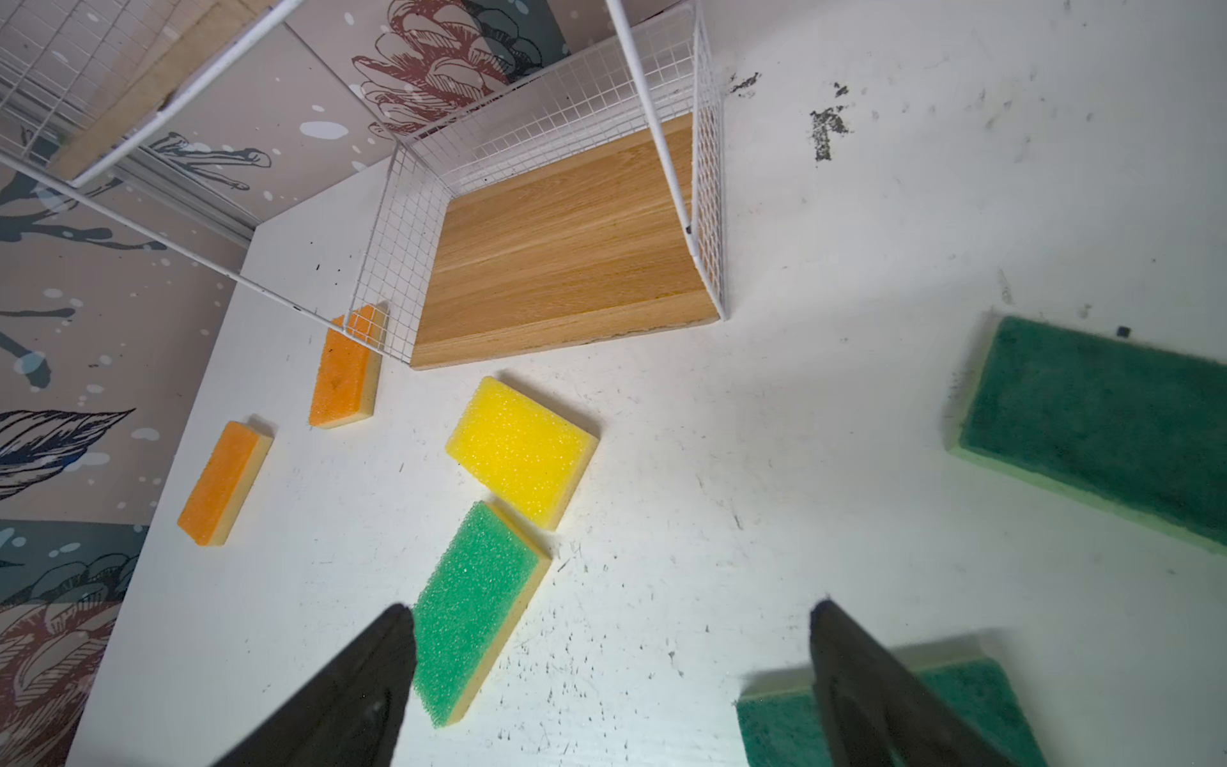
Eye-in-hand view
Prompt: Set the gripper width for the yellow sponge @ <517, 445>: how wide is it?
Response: 0.068m.

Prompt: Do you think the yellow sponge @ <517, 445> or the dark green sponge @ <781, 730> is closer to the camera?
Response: The dark green sponge.

